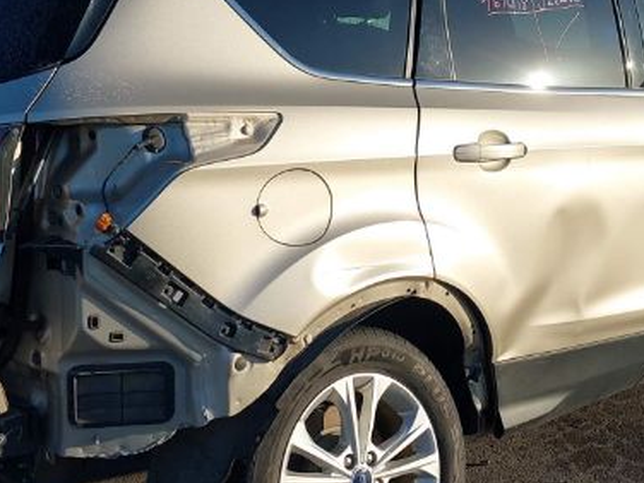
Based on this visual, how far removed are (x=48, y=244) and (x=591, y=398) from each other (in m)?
2.04

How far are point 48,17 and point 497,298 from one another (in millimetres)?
1480

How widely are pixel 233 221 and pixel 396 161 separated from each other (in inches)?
21.2

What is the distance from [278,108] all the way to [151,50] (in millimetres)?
344

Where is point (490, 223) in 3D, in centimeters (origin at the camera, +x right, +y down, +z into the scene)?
(48, -5, 340)

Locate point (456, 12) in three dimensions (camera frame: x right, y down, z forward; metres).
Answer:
(0.40, -0.67, 3.49)

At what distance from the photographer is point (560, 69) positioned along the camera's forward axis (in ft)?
12.4

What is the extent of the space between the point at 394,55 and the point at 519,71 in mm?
506

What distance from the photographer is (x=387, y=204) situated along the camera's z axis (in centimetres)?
313

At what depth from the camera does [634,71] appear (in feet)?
13.2

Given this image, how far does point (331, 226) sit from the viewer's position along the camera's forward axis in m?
3.02

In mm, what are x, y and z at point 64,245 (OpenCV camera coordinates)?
(-593, 9, 2751)

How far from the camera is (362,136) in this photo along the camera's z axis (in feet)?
10.1

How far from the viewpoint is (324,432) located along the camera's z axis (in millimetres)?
3268

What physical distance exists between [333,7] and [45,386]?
126 centimetres

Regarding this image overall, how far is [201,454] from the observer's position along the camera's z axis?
2939 millimetres

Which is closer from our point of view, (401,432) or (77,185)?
(77,185)

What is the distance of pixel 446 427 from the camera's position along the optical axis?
3.36m

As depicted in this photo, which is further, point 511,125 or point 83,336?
point 511,125

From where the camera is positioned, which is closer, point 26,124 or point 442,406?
point 26,124

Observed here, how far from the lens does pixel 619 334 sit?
155 inches
